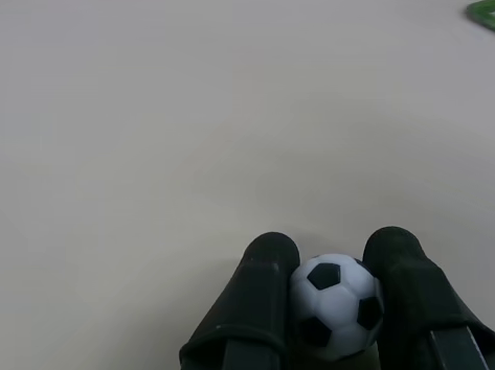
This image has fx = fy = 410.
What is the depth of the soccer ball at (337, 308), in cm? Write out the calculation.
True span ≈ 2.0 cm
Opposite edges: (333, 254), (341, 359)
Apparent span = √((341 − 333)² + (359 − 254)²) = 105 px
Depth = focal length × true span / apparent span = 410 × 2.0 / 105 = 7.8 cm
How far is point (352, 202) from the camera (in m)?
0.121
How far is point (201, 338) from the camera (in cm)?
6.1
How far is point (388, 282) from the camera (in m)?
0.077
